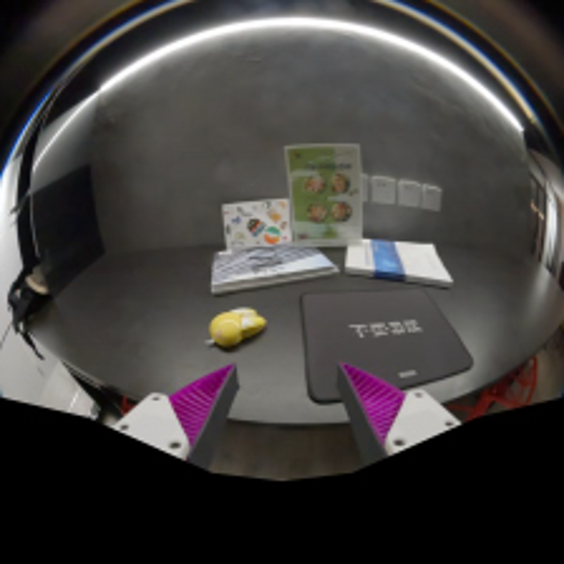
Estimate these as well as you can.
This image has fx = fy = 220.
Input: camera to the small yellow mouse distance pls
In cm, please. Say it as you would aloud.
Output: Thirty-three centimetres.
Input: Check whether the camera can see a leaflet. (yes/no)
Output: Yes.
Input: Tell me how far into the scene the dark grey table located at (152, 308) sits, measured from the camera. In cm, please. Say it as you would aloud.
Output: Forty-three centimetres.
